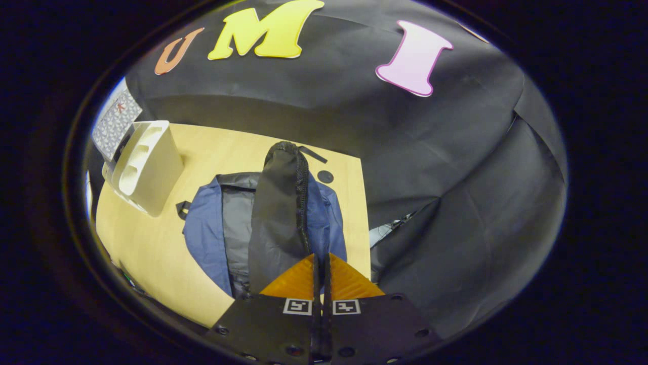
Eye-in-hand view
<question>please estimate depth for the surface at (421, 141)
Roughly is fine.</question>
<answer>0.48m</answer>
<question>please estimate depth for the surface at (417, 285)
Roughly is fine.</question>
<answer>0.62m</answer>
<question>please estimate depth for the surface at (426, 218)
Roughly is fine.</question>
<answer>0.71m</answer>
